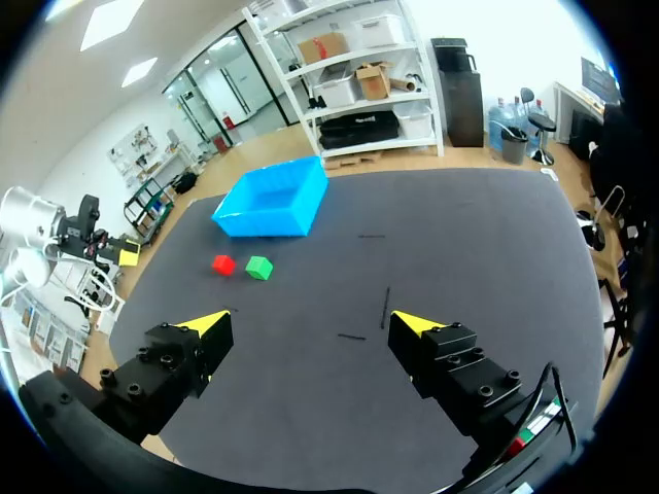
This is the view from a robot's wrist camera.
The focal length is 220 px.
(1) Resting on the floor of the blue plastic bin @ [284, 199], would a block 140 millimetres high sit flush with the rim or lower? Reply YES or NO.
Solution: NO
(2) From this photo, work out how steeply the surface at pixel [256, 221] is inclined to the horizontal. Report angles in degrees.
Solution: 89 degrees
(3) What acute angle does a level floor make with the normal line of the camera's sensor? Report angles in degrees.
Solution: 47 degrees
